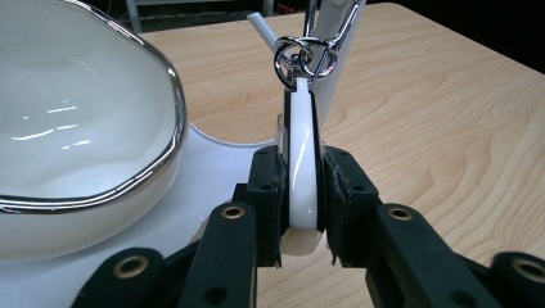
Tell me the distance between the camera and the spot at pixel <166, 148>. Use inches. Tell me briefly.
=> 5.4 inches, roughly.
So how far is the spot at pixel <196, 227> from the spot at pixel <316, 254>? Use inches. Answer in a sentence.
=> My estimate is 3.1 inches.
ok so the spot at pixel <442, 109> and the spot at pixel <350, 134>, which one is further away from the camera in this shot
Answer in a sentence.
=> The spot at pixel <442, 109> is the more distant one.
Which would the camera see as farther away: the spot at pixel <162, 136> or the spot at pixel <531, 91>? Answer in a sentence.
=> That's the spot at pixel <531, 91>.
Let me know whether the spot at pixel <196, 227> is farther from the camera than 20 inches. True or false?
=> false
